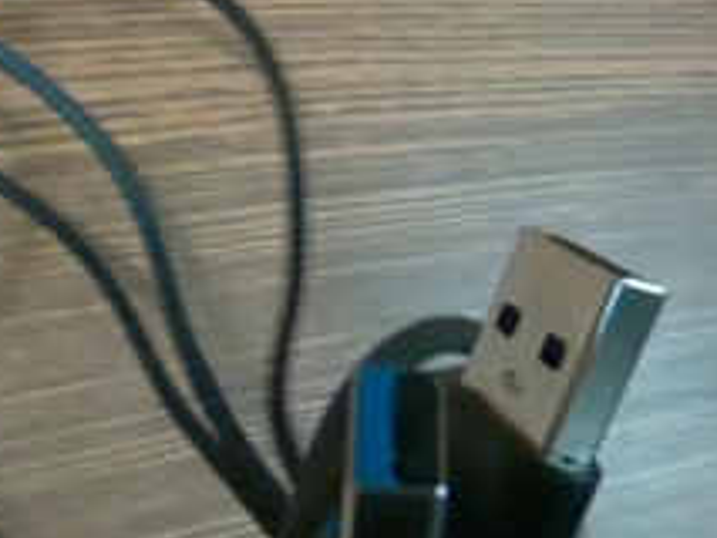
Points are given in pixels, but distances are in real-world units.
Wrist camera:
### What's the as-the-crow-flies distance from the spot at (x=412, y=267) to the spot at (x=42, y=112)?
About 8.8 centimetres.

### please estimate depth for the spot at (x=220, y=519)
About 22.4 centimetres.

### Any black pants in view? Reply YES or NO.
NO.

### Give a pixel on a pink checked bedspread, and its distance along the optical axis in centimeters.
There isn't a pink checked bedspread in this view.

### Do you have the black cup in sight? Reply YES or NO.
NO.

